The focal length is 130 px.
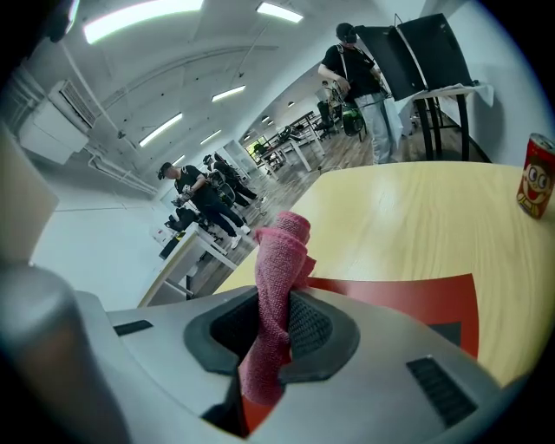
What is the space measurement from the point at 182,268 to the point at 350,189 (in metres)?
2.380

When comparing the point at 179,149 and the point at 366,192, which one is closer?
the point at 366,192

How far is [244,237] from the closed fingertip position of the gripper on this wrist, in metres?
2.154

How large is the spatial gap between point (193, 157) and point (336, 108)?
584.5 cm

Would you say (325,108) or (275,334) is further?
(325,108)

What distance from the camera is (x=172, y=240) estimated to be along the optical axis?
123.7 cm

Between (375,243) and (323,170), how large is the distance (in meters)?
2.323

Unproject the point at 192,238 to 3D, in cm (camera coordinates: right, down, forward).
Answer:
(-70.7, 17.3, 99.9)

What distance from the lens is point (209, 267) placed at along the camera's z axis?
2.119 metres

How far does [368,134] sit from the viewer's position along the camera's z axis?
2163mm

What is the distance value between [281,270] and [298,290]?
0.069 feet

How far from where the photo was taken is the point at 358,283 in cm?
10.1

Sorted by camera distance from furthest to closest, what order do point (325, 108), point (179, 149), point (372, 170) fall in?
1. point (179, 149)
2. point (325, 108)
3. point (372, 170)

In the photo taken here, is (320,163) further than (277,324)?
Yes

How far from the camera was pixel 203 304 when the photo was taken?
0.063m

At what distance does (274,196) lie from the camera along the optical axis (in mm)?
2681

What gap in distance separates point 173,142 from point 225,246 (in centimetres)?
537.9

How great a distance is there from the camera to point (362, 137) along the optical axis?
7.258 ft

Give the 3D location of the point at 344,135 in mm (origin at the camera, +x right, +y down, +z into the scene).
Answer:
(1834, -2201, 2949)

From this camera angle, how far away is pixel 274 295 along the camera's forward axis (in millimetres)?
83

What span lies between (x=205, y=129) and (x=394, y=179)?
22.728 feet

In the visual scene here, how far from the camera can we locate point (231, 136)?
5.256 metres

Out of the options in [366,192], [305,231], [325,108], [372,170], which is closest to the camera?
[305,231]

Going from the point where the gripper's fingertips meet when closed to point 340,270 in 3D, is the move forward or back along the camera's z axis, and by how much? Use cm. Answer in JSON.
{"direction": "forward", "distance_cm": 5.2}

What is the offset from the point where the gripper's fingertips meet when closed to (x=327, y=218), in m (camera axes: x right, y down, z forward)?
(0.108, -0.052, 0.143)

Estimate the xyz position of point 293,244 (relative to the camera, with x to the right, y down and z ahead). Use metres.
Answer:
(0.012, 0.020, 0.093)

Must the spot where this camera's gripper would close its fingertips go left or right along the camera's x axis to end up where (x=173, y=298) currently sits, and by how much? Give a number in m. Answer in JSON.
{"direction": "left", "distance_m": 1.450}
